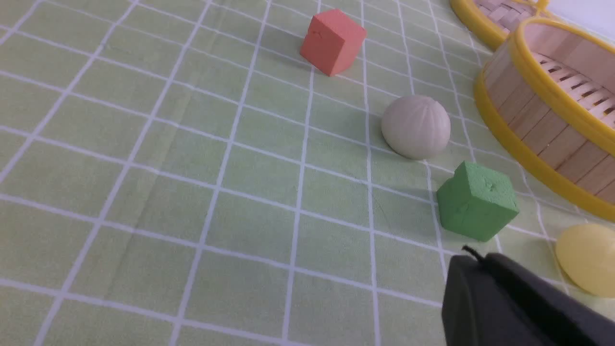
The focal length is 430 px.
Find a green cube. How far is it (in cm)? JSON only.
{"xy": [477, 200], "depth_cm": 27.1}
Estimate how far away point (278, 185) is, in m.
0.263
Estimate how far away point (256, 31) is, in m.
0.367
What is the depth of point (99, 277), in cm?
19.0
